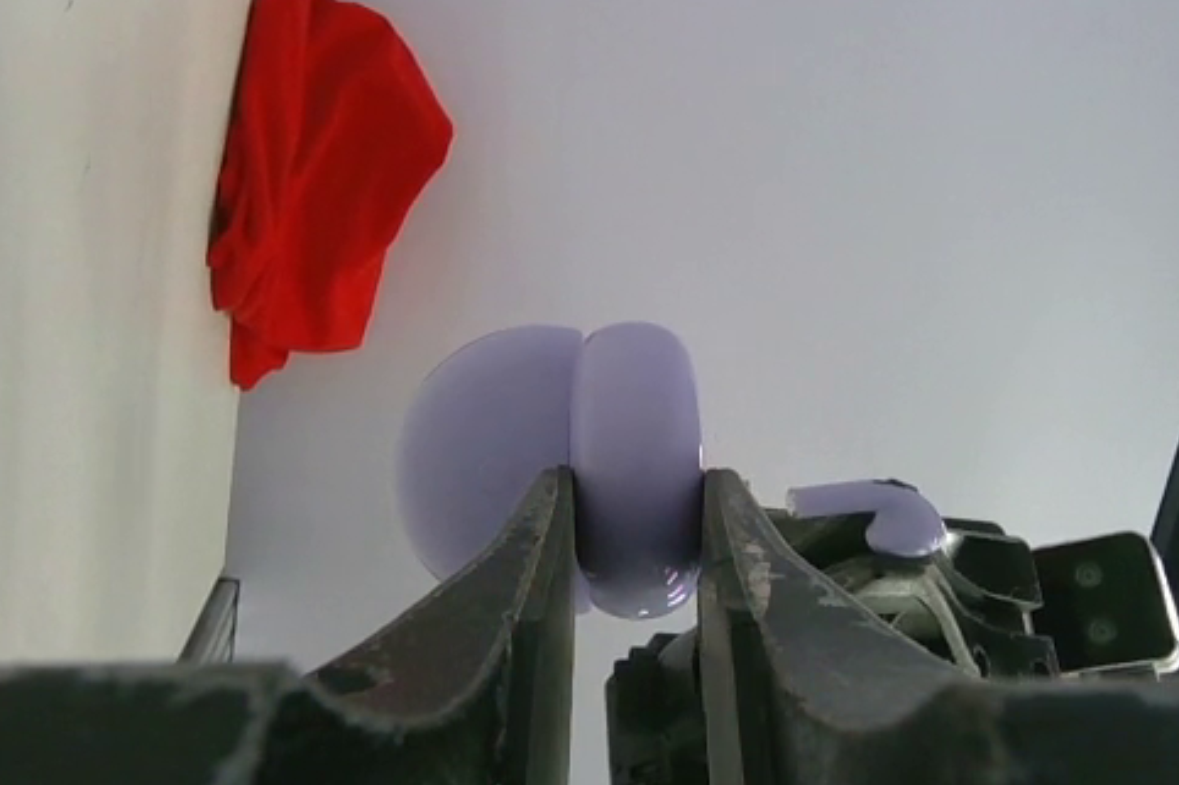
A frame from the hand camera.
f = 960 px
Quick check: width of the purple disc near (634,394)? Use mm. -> 18
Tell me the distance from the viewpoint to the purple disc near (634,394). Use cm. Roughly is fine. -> 14
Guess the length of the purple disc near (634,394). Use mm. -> 45
